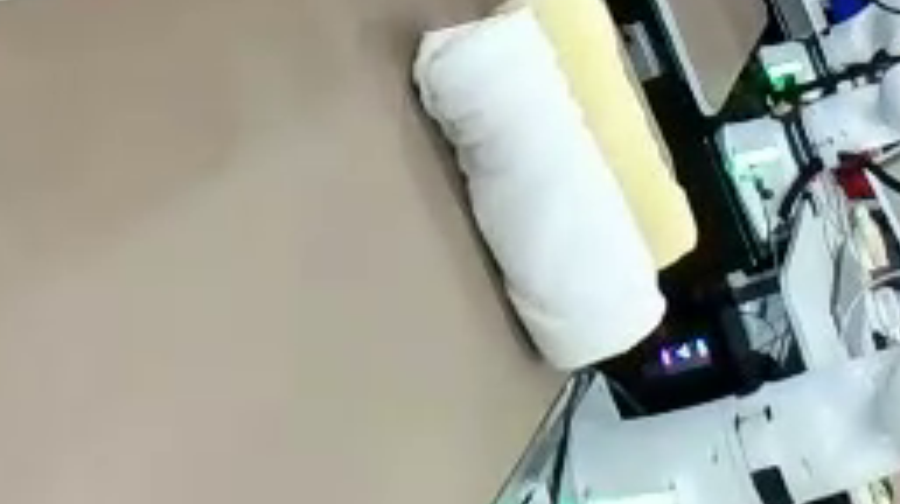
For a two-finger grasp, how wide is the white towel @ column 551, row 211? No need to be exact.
That'd be about 81 millimeters.
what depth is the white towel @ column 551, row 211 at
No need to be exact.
About 714 millimeters from the camera.
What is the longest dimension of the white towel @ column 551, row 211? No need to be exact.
205 millimeters end to end.
